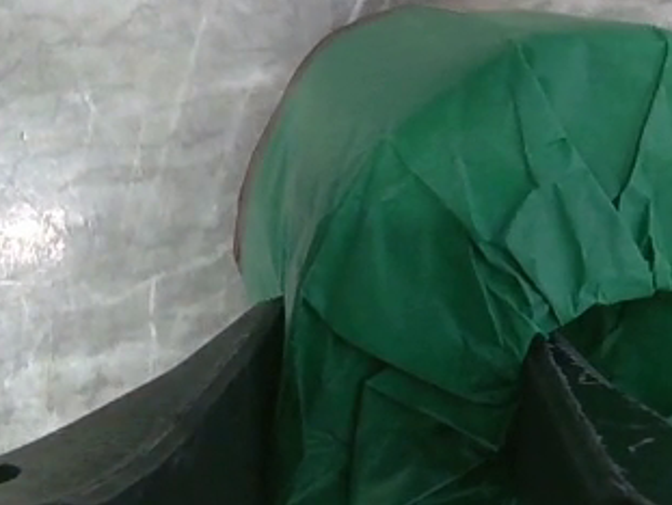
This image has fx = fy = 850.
The depth of the spot at pixel (439, 441) is 12 centimetres.
The spot at pixel (593, 145) has a depth from the camera of 12 centimetres.
The scene depth at the spot at pixel (9, 173) is 22 centimetres.
